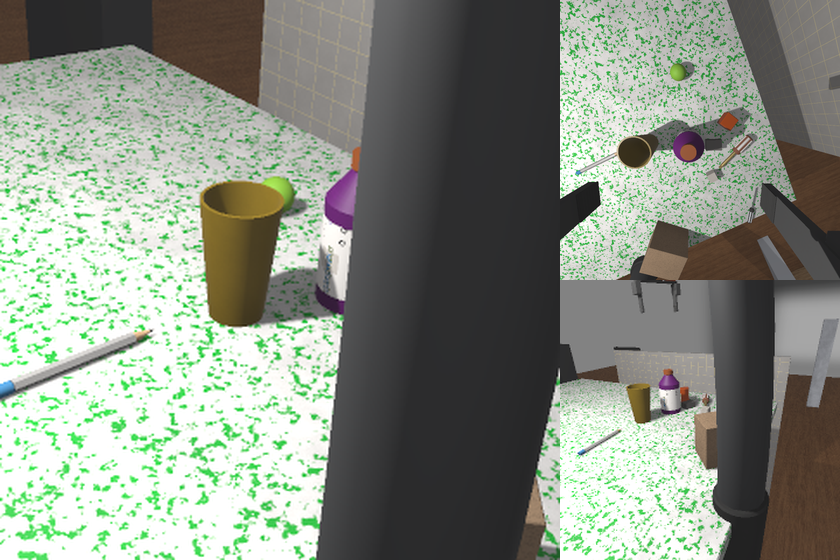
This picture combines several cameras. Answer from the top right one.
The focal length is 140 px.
The alignment correction needed for the ball at column 678, row 72 in the end effector's frame is 3.4 cm left and 15.2 cm up.
Between the pencil at column 596, row 163 and the cup at column 637, row 150, the closer to the fingers is the cup.
The block at column 713, row 144 is positioned to the gripper's right.
To grasp the screwdriver at column 738, row 149, the jaws have to slide right.
